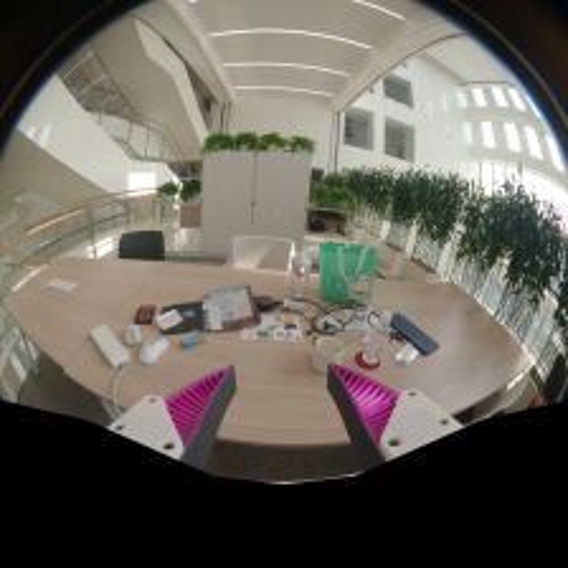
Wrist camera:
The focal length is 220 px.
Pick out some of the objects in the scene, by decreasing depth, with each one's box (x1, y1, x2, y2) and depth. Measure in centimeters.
- black chair: [119, 231, 165, 261]; 153.1 cm
- white chair: [228, 236, 294, 271]; 134.9 cm
- green tote bag: [320, 243, 378, 304]; 92.3 cm
- clear plastic bottle: [289, 251, 312, 299]; 90.0 cm
- sticker sheet: [241, 314, 304, 342]; 78.9 cm
- teal marker: [180, 335, 205, 350]; 64.1 cm
- beige mug: [312, 337, 345, 373]; 63.4 cm
- clear drinking glass: [363, 325, 393, 365]; 60.0 cm
- white computer mouse: [139, 337, 170, 365]; 54.6 cm
- white power strip: [91, 325, 129, 368]; 48.8 cm

